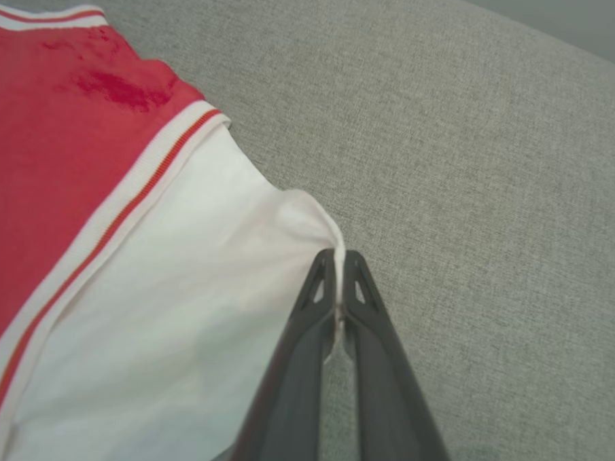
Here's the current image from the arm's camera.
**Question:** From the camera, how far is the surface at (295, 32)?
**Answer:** 18.2 cm

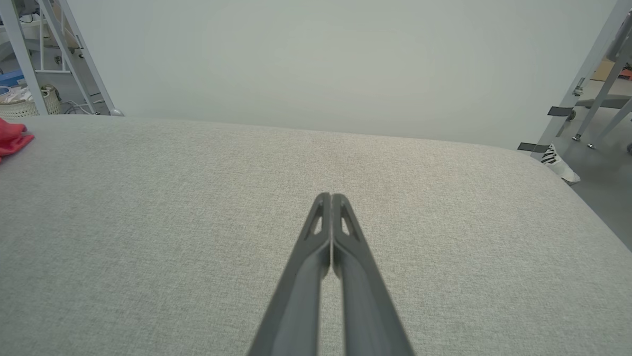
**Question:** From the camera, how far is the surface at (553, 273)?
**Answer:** 24.2 cm

